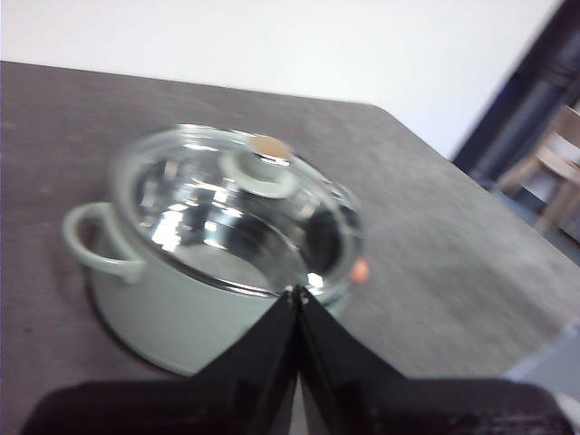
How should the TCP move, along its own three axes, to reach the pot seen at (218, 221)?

Left: 8.9 cm, then down: 9.6 cm, then forward: 32.3 cm.

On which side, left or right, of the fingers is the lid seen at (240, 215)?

Left.

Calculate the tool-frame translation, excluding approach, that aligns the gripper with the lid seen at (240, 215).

Left: 6.4 cm, then down: 8.8 cm.

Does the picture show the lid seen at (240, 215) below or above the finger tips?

Above.

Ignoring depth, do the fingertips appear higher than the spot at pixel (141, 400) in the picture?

Yes.

